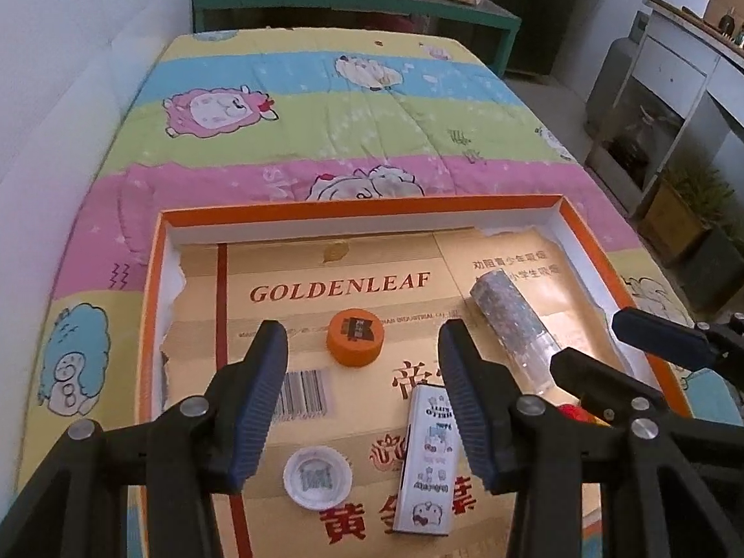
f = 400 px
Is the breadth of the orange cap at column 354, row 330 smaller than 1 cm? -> No.
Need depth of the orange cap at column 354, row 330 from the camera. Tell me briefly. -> About 20.1 cm from the camera.
